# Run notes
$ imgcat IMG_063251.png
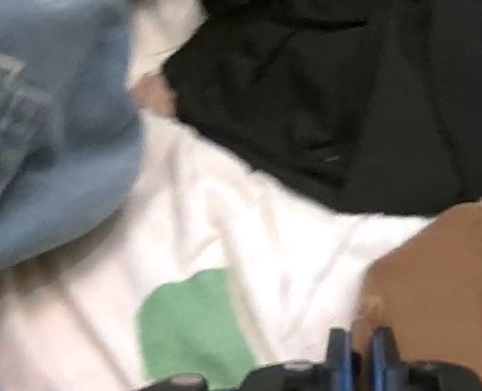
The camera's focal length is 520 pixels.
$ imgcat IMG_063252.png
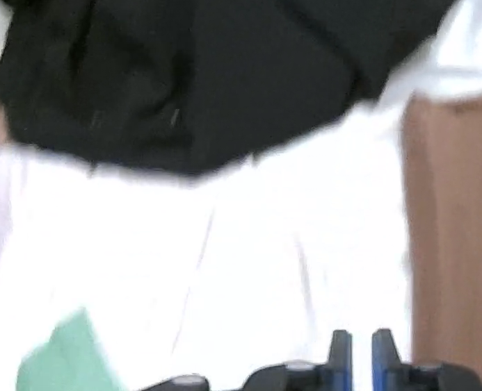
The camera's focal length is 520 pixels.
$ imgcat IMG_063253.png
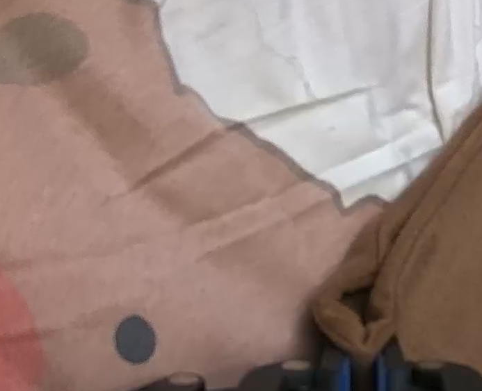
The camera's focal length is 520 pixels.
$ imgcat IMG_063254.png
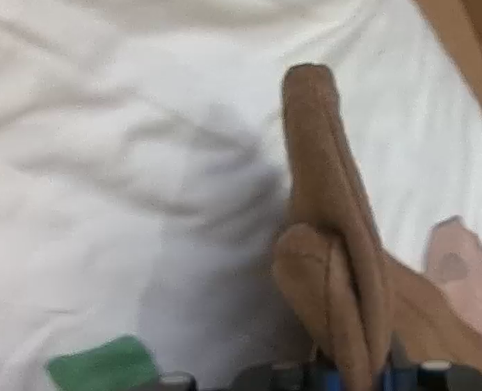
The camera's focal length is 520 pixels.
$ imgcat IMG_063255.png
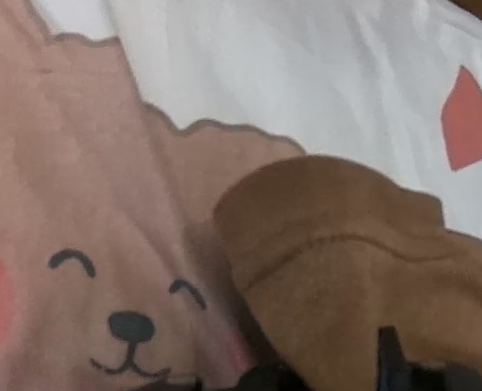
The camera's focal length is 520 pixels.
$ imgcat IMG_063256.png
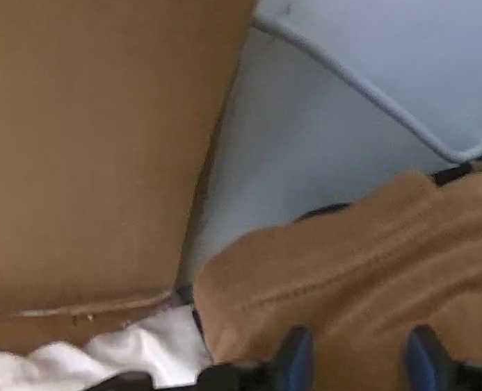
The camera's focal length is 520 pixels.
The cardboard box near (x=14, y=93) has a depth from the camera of 5 inches.
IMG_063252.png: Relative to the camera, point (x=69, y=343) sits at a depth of 7 inches.
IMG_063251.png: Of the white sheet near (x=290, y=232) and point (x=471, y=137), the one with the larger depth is point (x=471, y=137).
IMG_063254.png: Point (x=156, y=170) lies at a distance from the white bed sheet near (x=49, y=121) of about 2 inches.
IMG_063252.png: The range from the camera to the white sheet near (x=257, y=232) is 8 inches.
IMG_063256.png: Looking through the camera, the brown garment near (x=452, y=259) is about 7 inches away.
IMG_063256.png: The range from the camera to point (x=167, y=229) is 8 inches.
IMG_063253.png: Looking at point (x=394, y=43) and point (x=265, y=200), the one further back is point (x=394, y=43).
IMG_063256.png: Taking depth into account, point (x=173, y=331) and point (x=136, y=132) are 5 inches apart.
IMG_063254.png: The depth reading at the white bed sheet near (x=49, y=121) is 7 inches.
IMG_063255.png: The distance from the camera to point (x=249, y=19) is 9 inches.
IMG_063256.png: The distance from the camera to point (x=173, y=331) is 10 inches.
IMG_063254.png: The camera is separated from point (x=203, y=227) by 8 inches.
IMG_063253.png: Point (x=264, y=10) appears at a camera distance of 6 inches.
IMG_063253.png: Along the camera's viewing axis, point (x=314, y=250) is 6 inches out.
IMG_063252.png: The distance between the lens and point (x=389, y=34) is 9 inches.
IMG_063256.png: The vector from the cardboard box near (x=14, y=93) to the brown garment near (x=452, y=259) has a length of 6 inches.
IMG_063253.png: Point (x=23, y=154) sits 5 inches from the camera.
